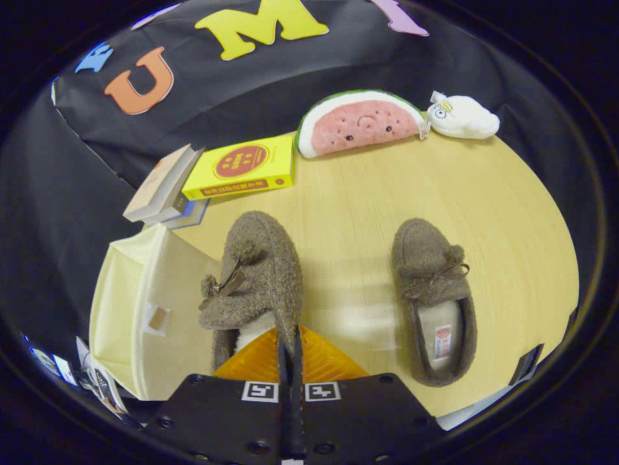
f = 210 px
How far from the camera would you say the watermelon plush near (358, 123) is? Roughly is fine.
14 inches
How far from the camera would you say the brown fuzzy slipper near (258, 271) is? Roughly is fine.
6 inches
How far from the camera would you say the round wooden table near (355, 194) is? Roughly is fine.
14 inches
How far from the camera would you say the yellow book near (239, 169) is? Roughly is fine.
16 inches
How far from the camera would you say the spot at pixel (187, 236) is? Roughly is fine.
16 inches
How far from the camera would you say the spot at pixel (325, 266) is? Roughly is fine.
11 inches
